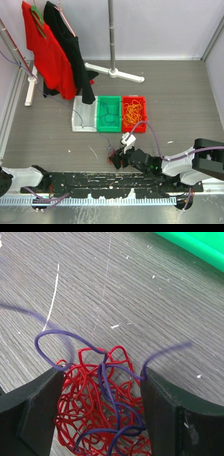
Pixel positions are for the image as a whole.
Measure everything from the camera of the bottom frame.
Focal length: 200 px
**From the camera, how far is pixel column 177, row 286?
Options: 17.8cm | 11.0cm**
17.8cm

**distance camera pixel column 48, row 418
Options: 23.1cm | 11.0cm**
11.0cm

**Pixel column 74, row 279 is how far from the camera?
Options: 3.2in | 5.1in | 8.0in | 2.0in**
8.0in

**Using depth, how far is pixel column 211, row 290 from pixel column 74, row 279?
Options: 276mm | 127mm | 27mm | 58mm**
127mm

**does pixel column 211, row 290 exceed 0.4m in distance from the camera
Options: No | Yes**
No

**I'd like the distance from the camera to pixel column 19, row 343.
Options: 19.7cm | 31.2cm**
19.7cm

